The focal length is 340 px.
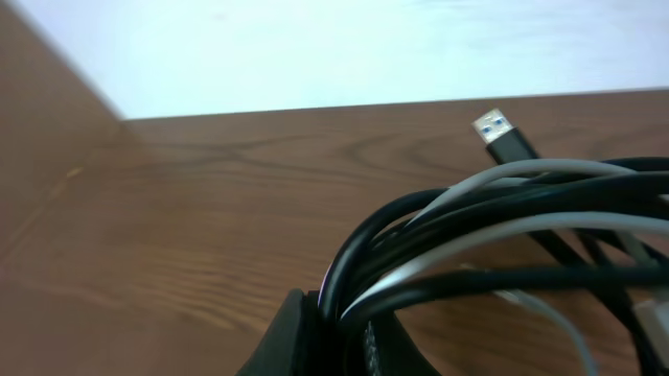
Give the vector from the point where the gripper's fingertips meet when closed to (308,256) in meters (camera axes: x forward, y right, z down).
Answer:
(0.286, -0.031, 0.042)

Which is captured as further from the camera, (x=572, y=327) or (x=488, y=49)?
(x=488, y=49)

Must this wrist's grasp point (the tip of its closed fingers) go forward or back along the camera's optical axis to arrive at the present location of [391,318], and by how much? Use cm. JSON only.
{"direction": "back", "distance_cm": 2.2}

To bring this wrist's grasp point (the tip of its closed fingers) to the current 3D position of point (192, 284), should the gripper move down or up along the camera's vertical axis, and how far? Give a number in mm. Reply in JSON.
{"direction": "down", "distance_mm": 79}

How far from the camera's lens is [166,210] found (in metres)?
0.488

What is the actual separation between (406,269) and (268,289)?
0.315m

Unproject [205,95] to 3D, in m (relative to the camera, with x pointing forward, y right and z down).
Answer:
(0.584, -0.228, -0.161)

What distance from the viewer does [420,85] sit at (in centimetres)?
47.0

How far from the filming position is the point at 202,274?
40.3cm

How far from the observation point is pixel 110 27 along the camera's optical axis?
0.519 metres

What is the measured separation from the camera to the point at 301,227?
40.9 centimetres

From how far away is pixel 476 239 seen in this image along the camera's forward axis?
0.078 meters

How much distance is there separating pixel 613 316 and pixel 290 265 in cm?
29.7

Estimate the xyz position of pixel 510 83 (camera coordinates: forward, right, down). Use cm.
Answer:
(43.6, 22.4, -13.7)

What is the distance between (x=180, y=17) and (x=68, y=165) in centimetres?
35.5

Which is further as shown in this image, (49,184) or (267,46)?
(49,184)

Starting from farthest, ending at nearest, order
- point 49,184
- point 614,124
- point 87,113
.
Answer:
point 87,113 > point 49,184 > point 614,124

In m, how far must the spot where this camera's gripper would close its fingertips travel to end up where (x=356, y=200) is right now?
0.319

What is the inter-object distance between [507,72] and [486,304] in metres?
0.290

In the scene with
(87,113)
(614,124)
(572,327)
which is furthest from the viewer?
(87,113)

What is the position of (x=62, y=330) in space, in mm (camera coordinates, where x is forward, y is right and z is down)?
(403, -330, 170)

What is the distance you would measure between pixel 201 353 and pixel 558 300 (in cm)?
34.0

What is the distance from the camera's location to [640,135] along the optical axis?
1.207 feet

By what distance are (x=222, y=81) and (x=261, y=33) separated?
126 millimetres

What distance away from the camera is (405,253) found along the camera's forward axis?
8.2 cm

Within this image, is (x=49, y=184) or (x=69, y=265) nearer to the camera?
(x=69, y=265)

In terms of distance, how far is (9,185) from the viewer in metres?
0.529
